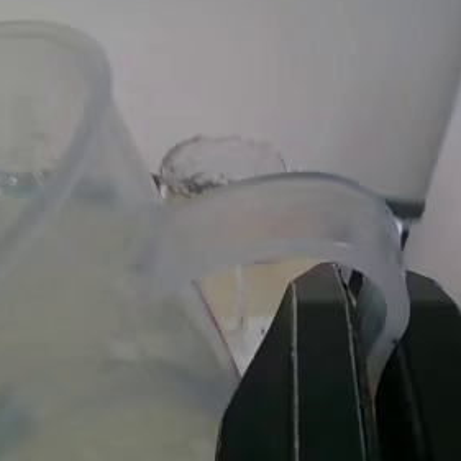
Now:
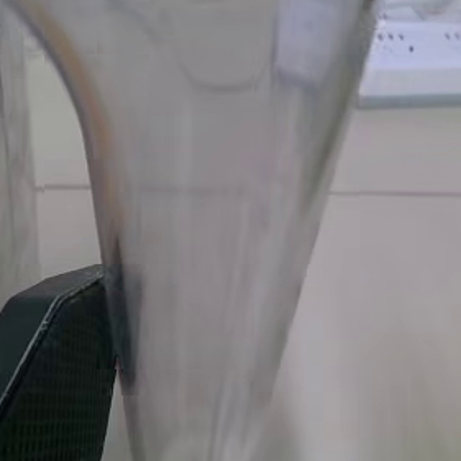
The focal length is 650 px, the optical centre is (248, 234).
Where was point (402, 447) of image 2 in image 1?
out of view
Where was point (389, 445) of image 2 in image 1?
out of view
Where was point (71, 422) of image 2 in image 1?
on the gripper
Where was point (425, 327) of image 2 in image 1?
out of view
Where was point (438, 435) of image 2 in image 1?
out of view
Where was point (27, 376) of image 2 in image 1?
on the gripper
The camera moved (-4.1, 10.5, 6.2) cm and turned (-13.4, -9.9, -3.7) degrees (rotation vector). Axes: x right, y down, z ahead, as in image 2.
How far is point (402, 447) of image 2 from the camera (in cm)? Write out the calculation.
Same point in image 1: out of view, so can't triangulate
Estimated depth ≈ 20.2 cm
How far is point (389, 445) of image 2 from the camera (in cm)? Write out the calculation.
Same point in image 1: out of view, so can't triangulate
Estimated depth ≈ 20.2 cm
